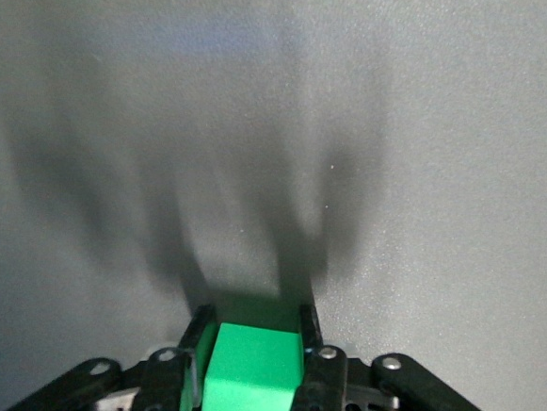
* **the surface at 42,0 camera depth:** 5.0 in
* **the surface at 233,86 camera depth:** 5.2 in
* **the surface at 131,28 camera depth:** 5.0 in
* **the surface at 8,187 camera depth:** 5.9 in
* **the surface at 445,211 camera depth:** 5.6 in
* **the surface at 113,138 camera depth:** 5.5 in
